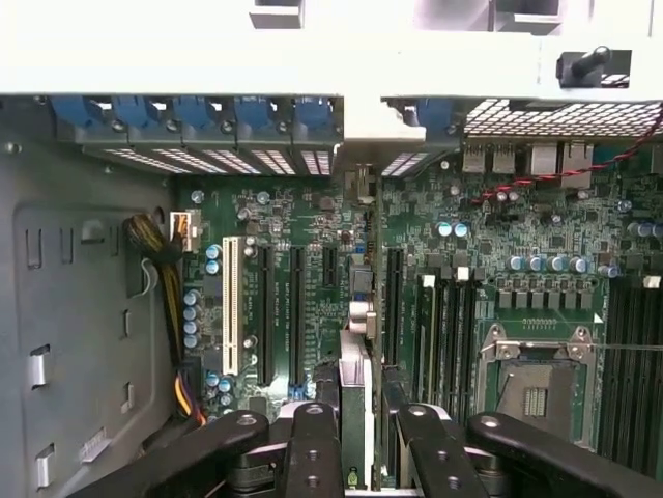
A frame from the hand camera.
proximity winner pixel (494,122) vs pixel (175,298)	pixel (494,122)
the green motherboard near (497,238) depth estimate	25.8 cm
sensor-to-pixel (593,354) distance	26.1 cm
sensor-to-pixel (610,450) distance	26.6 cm
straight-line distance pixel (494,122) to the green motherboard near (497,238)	8.7 cm
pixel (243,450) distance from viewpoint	9.2 cm
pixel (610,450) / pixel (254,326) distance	24.9 cm
